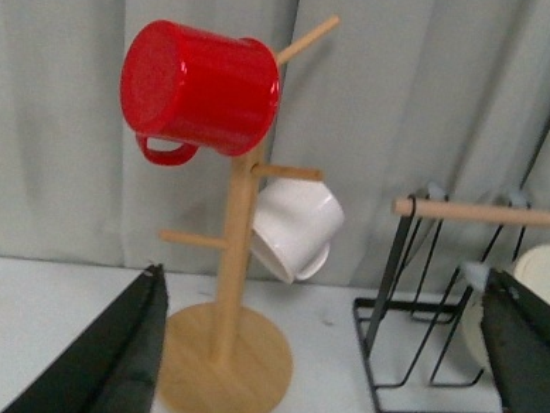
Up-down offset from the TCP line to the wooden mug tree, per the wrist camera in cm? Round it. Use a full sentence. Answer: Measured in the wrist cam image, the wooden mug tree's vertical distance from the end effector's aim line is 32 cm down.
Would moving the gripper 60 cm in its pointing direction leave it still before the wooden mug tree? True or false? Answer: false
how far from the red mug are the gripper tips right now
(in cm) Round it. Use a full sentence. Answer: The gap between the jaw tips and the red mug is about 21 cm.
